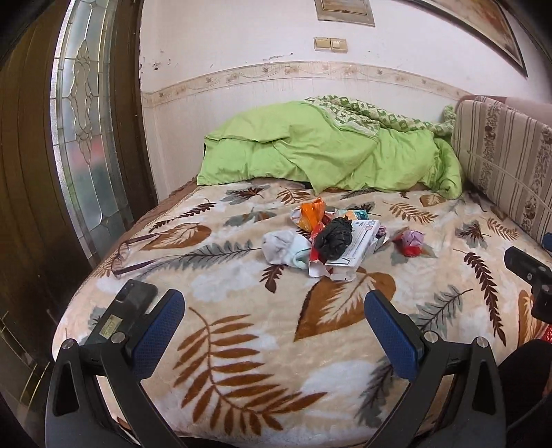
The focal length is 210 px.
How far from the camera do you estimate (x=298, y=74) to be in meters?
0.833

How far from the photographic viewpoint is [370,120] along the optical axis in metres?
0.751

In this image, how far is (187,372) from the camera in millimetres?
175

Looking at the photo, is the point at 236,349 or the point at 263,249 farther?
the point at 263,249

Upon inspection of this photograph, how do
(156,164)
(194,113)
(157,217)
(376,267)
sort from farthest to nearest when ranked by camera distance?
(156,164)
(194,113)
(157,217)
(376,267)

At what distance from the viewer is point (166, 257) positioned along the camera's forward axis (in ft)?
1.209

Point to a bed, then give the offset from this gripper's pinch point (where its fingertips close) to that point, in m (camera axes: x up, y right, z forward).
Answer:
[240,345], offset (-0.093, -0.038, 0.078)

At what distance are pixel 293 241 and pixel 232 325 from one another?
0.169 meters

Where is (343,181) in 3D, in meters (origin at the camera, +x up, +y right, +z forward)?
(0.164, 0.235, 0.689)

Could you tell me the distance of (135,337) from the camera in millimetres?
64

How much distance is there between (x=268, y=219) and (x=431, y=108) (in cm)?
118.8

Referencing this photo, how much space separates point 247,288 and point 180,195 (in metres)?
0.591

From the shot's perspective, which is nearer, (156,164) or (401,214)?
(401,214)

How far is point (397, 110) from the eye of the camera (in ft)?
2.832

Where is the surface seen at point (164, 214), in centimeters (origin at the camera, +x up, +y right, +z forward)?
(4.8, -34.4, 59.6)

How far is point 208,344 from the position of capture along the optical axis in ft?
0.684

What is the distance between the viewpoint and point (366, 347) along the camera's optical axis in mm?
191

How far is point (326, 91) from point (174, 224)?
917mm
